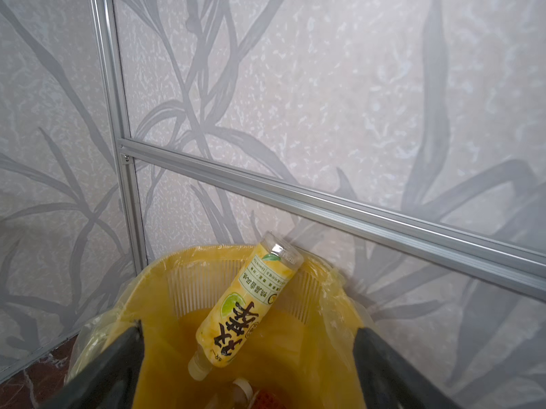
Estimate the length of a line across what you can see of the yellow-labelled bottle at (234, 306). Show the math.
Real size ≈ 5.7 cm
Opposite edges: (221, 296), (258, 323)
Size in the image = √((258 − 221)² + (323 − 296)²) = 46 px
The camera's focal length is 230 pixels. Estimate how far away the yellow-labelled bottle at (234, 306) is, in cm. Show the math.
Depth = focal length × real size ÷ size in the image = 230 × 5.7 ÷ 46 = 28.5 cm
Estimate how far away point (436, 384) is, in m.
0.29
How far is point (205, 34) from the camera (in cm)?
36.1
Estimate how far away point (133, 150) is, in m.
0.53
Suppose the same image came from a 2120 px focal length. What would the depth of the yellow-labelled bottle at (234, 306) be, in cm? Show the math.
Depth = focal length × real size ÷ size in the image = 2120 × 5.7 ÷ 46 = 262.7 cm
